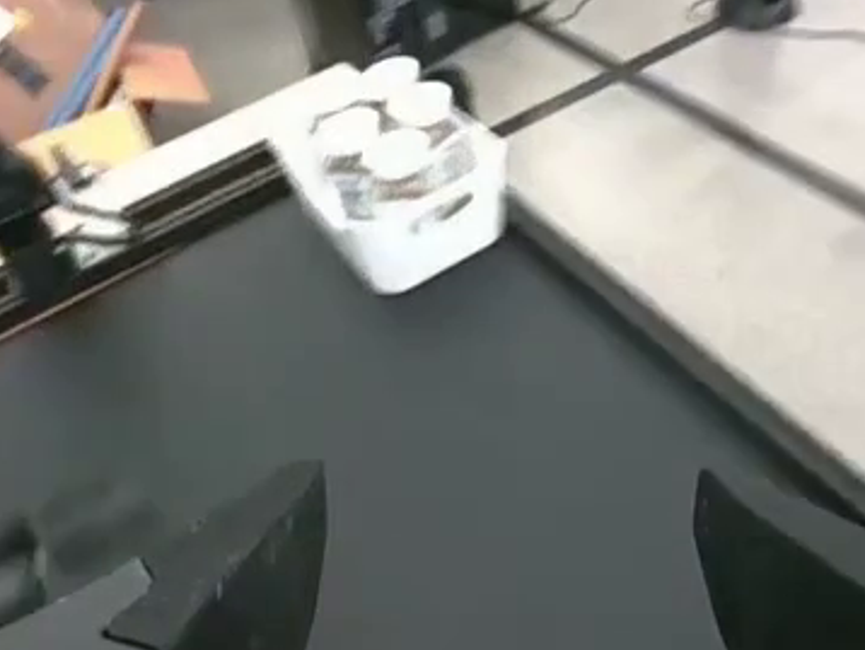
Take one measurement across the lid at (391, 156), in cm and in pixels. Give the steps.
True span: about 5.0 cm
Edge pixels: (367, 165), (428, 144)
Apparent span = sqrt((428 - 367)^2 + (165 - 144)^2) = 65 px
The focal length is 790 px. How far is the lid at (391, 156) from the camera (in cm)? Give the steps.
Depth = focal length * true span / apparent span = 790 * 5.0 / 65 = 60.8 cm
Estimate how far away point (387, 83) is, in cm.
66.0
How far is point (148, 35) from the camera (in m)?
3.161
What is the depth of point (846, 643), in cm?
7.1
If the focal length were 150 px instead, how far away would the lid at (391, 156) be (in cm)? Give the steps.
Depth = focal length * true span / apparent span = 150 * 5.0 / 65 = 11.5 cm
